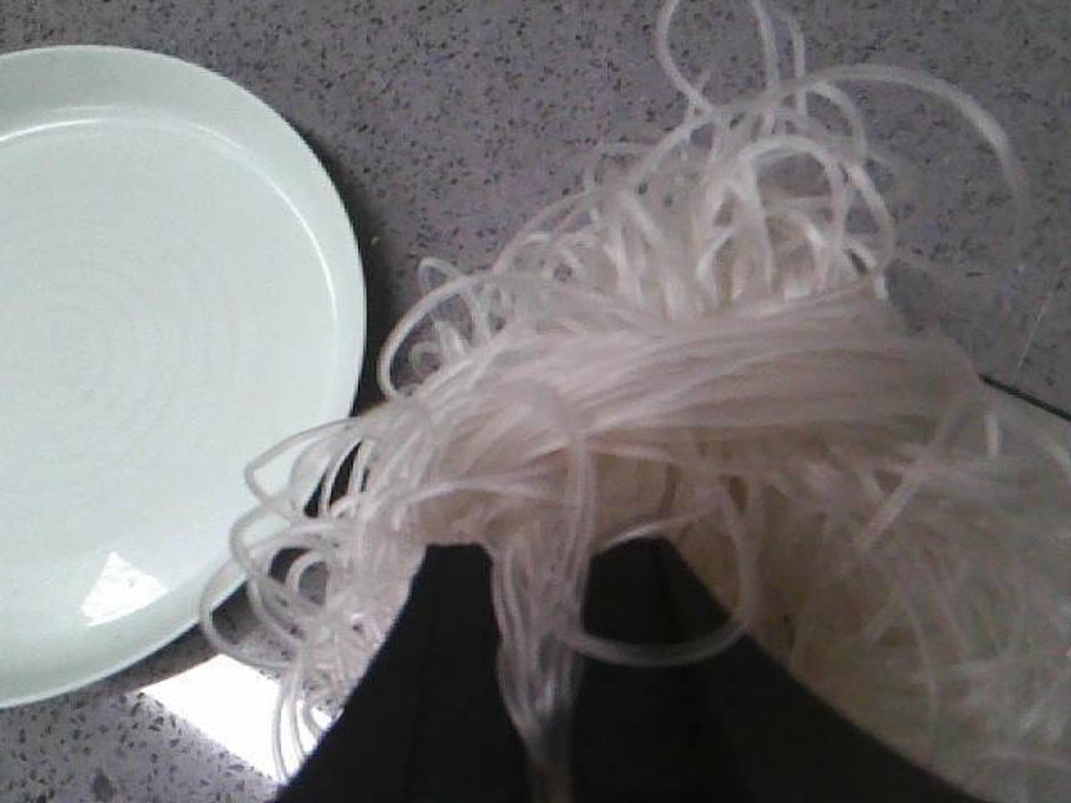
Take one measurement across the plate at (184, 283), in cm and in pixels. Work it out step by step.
True size ≈ 15.8 cm
Opposite edges: (182, 62), (182, 631)
Apparent size = 631 - 62 = 569 px
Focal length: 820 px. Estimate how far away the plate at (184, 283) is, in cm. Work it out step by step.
Depth = focal length · true size / apparent size = 820 · 15.8 / 569 = 22.8 cm
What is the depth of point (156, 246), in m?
0.241
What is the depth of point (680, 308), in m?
0.130
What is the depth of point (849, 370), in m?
0.122
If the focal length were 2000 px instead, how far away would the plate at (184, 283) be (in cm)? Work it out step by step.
Depth = focal length · true size / apparent size = 2000 · 15.8 / 569 = 55.5 cm
